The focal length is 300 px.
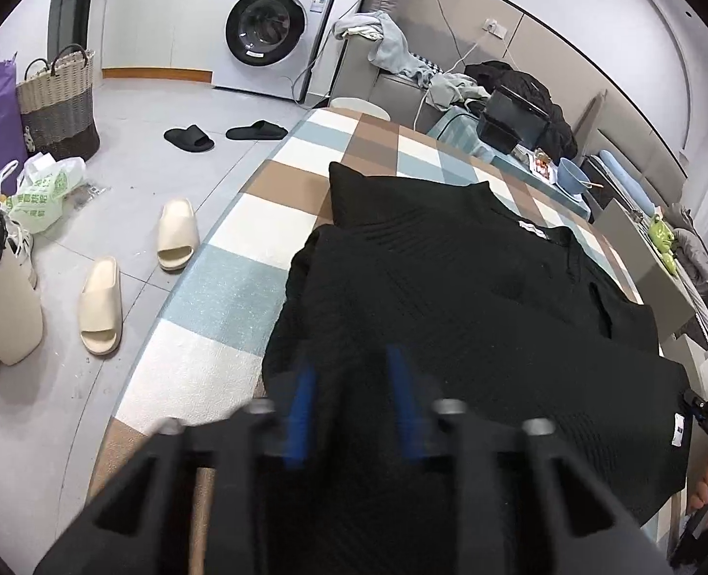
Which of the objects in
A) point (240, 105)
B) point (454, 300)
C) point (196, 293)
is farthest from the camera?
point (240, 105)

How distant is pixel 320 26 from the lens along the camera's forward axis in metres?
1.184

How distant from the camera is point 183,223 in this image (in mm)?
715

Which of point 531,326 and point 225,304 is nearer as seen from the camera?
point 225,304

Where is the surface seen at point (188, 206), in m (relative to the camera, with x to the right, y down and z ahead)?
(-0.492, -0.236, 0.773)

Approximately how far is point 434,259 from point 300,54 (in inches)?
68.34

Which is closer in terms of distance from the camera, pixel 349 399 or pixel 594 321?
pixel 349 399

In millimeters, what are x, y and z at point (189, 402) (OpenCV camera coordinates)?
(-84, 60, 129)

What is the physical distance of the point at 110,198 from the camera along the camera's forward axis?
736 mm

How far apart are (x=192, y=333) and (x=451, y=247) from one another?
0.669 feet

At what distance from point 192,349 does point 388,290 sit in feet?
0.392

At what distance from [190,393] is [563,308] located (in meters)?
0.332

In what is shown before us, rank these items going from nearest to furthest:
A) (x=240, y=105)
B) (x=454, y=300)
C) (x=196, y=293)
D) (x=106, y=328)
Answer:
1. (x=196, y=293)
2. (x=454, y=300)
3. (x=106, y=328)
4. (x=240, y=105)

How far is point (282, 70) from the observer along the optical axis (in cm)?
138.5

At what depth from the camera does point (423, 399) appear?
84 millimetres

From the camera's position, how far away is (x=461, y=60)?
152.7 centimetres

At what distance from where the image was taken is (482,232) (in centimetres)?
27.2

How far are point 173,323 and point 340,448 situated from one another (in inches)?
4.51

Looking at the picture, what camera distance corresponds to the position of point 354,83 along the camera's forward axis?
1.268 meters

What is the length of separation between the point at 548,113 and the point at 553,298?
161.7cm

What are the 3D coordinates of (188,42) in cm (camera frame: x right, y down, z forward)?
(-108.9, -159.9, 123.7)

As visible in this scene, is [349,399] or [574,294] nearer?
[349,399]

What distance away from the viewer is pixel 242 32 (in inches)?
46.46
